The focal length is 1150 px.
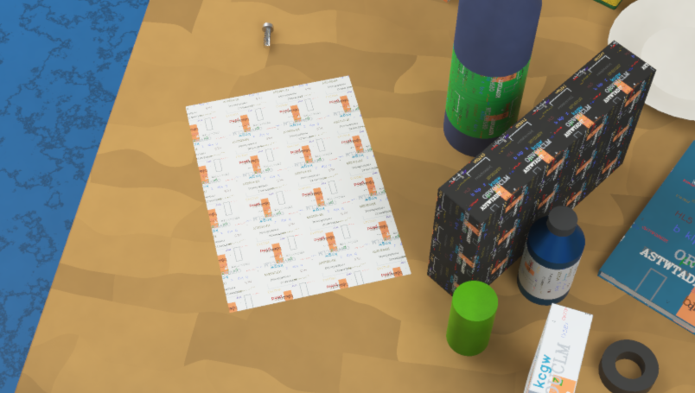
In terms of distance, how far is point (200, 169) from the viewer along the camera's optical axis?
1.39 metres

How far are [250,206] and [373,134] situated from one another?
181 mm

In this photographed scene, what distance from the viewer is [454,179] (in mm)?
1168

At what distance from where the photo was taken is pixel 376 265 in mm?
1319

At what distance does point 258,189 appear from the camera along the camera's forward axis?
4.511 feet

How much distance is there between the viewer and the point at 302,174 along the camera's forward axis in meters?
1.39

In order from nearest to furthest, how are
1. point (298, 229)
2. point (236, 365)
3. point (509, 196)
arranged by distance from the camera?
point (509, 196), point (236, 365), point (298, 229)

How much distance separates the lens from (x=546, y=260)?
121.4cm

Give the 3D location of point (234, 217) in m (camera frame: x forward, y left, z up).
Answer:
(1.354, 0.132, -0.024)

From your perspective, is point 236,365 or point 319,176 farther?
point 319,176

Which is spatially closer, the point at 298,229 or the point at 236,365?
the point at 236,365

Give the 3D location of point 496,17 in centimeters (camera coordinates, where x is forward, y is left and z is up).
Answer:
(120.1, -15.5, 18.6)

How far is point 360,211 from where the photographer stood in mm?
1359

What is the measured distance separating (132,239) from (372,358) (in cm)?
31.4

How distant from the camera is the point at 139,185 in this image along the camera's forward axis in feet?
4.52

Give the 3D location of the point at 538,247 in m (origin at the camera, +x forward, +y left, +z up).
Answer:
(1.216, -0.201, -0.054)

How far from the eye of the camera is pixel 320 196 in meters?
1.37

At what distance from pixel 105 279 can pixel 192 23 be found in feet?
1.28

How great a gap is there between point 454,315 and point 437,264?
3.34 inches

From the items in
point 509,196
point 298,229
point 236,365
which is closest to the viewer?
point 509,196

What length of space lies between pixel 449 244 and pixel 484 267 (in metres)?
0.05

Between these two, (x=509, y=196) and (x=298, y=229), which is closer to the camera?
(x=509, y=196)

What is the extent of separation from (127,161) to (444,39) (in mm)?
439
